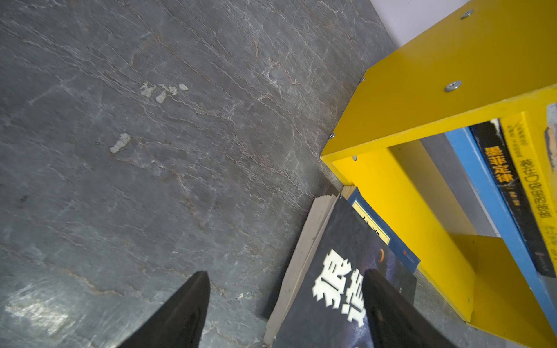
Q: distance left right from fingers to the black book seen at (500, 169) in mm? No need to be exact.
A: 174 mm right.
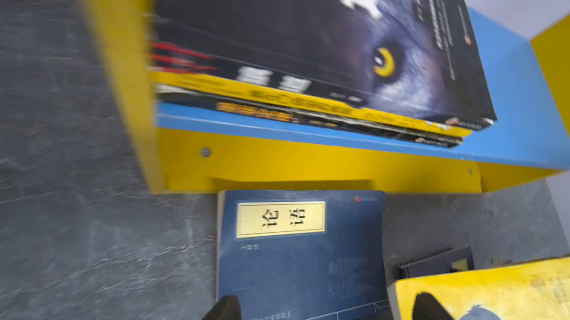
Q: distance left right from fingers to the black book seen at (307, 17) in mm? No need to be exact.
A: 6 mm left.
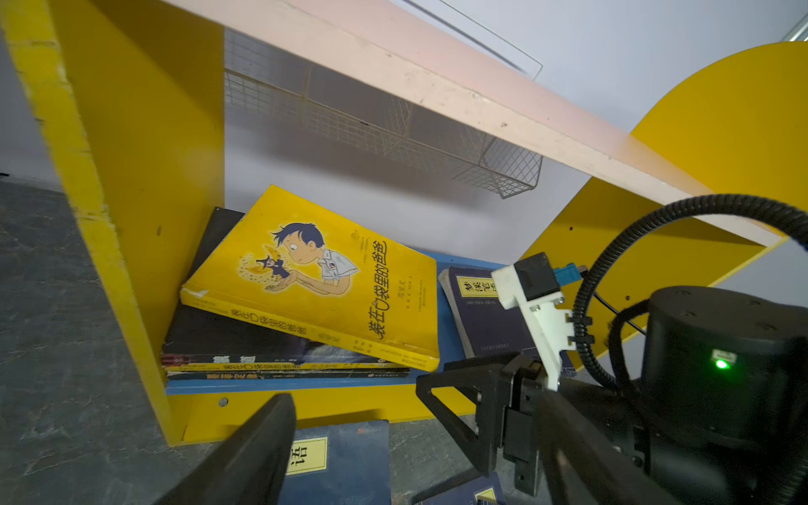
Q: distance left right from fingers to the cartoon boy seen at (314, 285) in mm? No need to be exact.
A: 86 mm left.
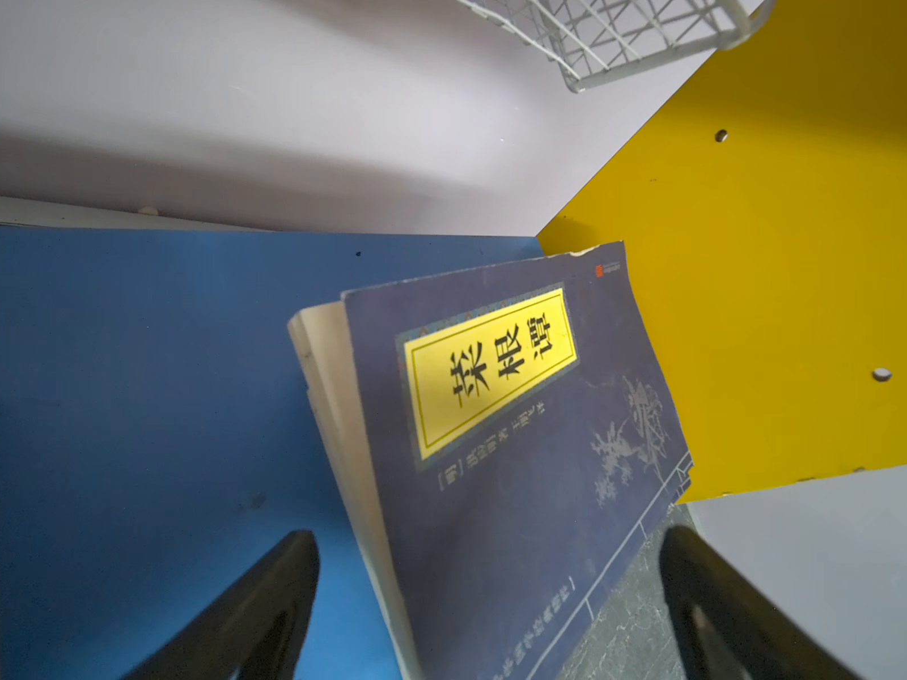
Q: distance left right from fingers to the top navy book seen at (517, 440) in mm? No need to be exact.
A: 13 mm right.
